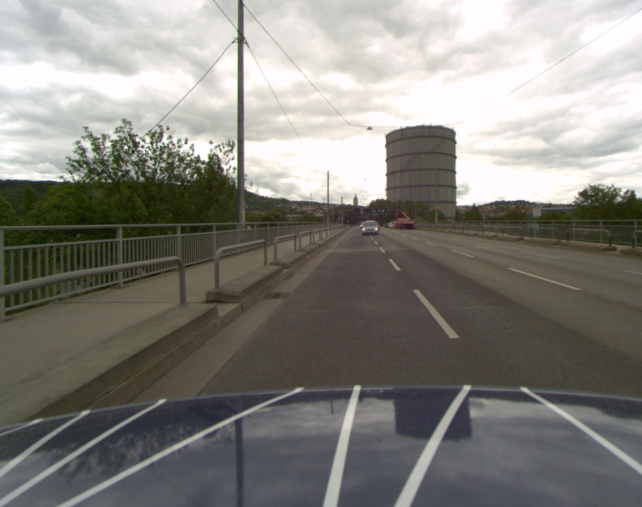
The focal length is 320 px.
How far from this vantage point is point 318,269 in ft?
38.0

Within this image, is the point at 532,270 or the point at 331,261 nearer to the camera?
the point at 532,270

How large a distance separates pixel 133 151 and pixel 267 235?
23.3 feet

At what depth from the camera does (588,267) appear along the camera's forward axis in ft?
31.4

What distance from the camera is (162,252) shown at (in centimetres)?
892

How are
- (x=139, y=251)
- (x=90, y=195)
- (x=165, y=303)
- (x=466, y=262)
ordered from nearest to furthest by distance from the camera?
(x=165, y=303)
(x=139, y=251)
(x=466, y=262)
(x=90, y=195)

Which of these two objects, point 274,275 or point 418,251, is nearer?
point 274,275

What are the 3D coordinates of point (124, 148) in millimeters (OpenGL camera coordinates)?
(-7815, 4268, -13772)

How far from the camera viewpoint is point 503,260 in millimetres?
11194

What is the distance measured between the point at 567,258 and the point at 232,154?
1648cm

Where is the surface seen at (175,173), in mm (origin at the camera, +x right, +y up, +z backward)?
(-6050, 3451, -14362)

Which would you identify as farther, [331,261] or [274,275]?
[331,261]

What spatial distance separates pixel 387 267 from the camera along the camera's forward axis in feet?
34.9

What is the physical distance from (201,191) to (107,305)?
8.94 metres

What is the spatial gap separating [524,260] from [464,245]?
7.10m

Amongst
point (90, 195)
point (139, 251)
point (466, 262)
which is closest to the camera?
point (139, 251)

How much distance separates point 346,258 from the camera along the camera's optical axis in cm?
1449

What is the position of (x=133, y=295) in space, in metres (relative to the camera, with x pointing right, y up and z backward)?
(-3.82, -0.83, -7.37)

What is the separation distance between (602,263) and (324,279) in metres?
9.72

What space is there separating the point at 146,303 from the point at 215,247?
5437 millimetres

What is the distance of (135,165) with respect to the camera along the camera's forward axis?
13652mm

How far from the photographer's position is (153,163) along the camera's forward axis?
1370 cm

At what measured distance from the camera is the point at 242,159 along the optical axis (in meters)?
15.4
